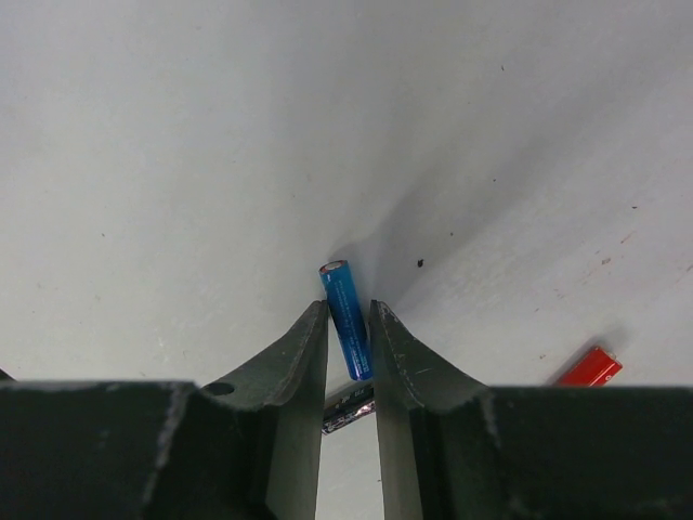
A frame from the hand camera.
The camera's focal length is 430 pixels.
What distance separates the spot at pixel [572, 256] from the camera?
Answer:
The spot at pixel [572, 256] sits about 5.5in away.
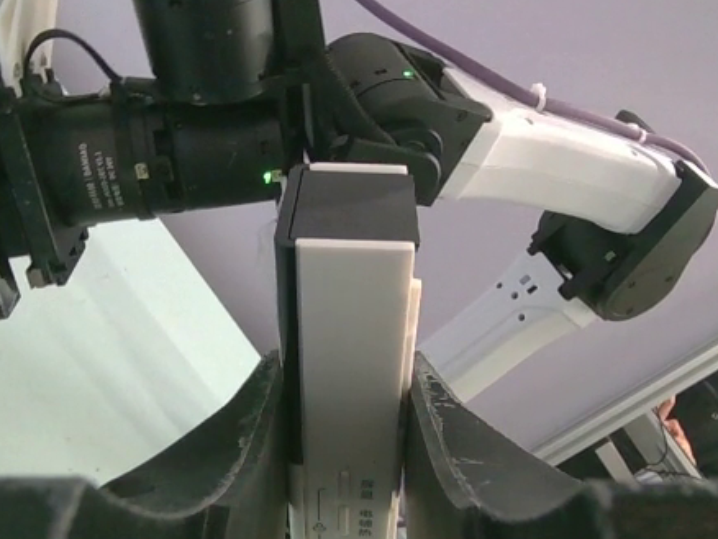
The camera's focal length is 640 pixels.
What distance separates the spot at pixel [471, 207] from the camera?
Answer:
The spot at pixel [471, 207] sits about 32.7in away.
